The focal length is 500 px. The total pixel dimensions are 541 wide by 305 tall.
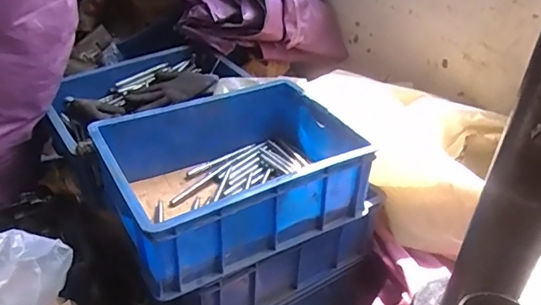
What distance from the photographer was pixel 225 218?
2.293 ft

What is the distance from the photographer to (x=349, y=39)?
4.375 ft

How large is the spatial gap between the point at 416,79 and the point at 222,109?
1.744 feet

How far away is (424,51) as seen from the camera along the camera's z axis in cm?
117.2

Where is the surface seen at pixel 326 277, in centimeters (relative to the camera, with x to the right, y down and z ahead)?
(10.5, 23.5, 94.7)

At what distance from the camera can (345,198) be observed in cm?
83.8

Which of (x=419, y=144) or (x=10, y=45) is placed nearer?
(x=10, y=45)

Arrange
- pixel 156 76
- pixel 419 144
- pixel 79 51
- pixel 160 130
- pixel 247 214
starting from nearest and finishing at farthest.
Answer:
pixel 247 214
pixel 160 130
pixel 419 144
pixel 156 76
pixel 79 51

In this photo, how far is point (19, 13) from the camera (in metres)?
0.734

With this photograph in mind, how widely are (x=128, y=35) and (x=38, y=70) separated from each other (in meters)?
0.710

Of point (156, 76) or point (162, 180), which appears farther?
point (156, 76)

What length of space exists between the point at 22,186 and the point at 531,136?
96.1 cm

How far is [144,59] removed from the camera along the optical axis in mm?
1160

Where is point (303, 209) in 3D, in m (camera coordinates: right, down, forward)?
(0.052, 0.091, 0.803)

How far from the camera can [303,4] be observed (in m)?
1.142

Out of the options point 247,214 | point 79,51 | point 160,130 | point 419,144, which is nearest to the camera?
point 247,214

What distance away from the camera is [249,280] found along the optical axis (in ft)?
2.802

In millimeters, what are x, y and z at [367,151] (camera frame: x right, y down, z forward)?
(154, -2, 793)

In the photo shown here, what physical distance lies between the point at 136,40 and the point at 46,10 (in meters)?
0.626

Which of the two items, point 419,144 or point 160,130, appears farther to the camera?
point 419,144

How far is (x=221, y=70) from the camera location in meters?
1.145

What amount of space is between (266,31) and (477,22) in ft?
1.433

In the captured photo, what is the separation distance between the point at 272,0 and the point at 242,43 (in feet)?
0.402
